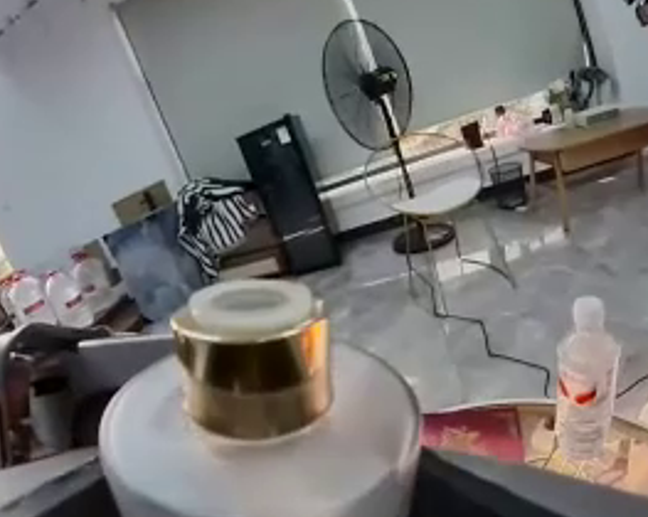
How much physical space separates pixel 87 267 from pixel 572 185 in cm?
394.1

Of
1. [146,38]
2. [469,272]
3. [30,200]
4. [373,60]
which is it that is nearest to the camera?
[469,272]

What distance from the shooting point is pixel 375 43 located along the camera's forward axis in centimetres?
239.4

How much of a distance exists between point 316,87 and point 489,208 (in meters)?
1.58

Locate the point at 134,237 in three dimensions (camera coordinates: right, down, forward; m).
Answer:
(-1.395, -0.164, 2.520)

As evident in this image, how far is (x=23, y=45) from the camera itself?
8.173 feet

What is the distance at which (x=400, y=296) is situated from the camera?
1956 millimetres

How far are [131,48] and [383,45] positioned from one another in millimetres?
2080

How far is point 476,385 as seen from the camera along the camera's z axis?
121.2 centimetres

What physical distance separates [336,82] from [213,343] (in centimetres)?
269.1

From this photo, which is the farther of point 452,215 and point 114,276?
point 114,276

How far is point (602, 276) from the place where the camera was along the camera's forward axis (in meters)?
1.46

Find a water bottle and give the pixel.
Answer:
(590, 380)

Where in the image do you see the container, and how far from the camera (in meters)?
(264, 486), 0.061 meters

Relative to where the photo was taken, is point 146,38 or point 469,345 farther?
point 146,38

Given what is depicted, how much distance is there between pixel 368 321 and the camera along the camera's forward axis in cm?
183.7

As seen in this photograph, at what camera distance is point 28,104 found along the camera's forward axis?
8.884ft

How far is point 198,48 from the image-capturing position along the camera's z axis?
2.68 metres

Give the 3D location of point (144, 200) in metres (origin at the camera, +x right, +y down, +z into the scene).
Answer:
(-1.510, -0.505, 2.896)
